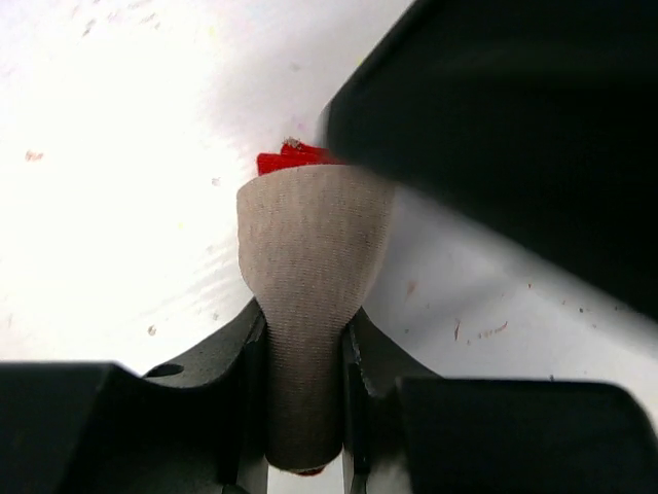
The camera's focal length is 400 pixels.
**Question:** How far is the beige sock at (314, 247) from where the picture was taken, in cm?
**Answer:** 10.6 centimetres

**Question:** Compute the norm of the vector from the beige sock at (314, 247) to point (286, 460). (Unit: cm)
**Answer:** 5.4 centimetres

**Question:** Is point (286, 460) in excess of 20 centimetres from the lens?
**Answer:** No

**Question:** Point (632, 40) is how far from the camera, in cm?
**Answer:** 4.5 centimetres

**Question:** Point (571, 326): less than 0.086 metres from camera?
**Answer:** No

